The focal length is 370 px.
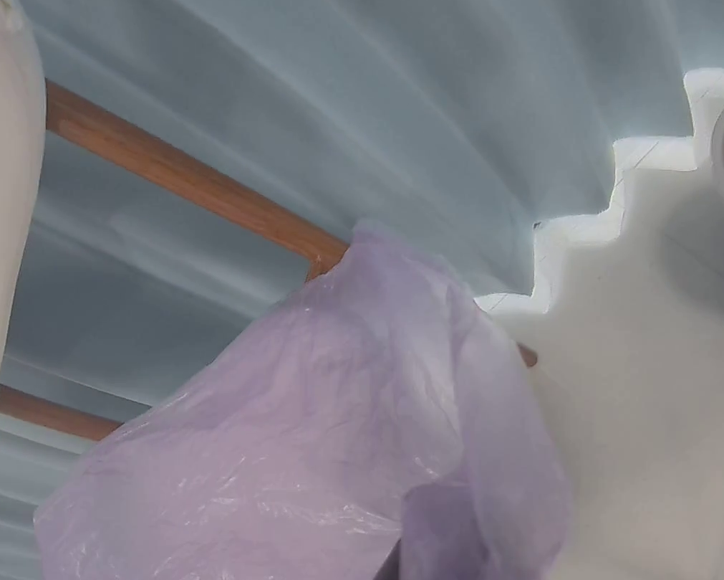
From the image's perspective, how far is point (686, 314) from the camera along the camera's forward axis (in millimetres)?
371

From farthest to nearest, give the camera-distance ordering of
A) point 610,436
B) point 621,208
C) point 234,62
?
point 621,208 → point 610,436 → point 234,62

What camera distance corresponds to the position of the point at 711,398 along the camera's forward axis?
1.003 feet

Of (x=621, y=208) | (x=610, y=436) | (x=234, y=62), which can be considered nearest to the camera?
(x=234, y=62)

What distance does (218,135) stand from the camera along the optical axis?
0.384 meters

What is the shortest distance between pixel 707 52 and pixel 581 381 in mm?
616

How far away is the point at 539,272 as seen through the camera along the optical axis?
585 mm

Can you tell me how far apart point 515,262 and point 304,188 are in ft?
1.021

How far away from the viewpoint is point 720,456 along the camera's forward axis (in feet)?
0.884

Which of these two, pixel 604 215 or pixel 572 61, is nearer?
pixel 572 61

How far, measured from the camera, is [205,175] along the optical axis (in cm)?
24.9

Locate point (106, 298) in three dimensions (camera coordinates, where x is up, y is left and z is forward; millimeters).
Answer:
(-6, 322, 432)

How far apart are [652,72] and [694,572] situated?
658mm

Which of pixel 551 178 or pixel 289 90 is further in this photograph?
pixel 551 178

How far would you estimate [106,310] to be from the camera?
0.430 meters

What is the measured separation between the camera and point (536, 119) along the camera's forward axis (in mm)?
394

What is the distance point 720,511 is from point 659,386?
0.177 meters

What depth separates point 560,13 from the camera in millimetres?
375

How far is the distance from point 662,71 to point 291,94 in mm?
492

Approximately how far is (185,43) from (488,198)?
0.397m

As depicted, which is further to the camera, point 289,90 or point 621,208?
point 621,208

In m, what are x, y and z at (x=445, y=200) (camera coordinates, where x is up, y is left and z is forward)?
(0.107, -0.096, 0.426)

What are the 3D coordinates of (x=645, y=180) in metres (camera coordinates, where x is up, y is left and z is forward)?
(0.195, -0.460, 0.489)
